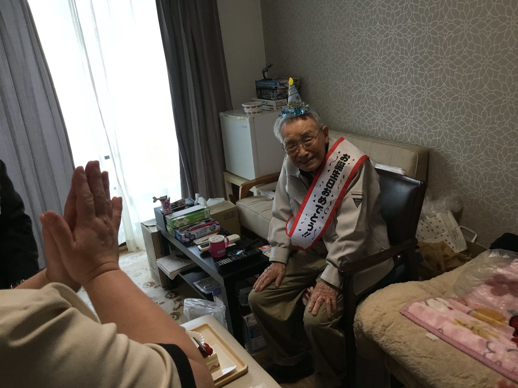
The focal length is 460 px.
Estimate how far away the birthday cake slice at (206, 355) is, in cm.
136.8
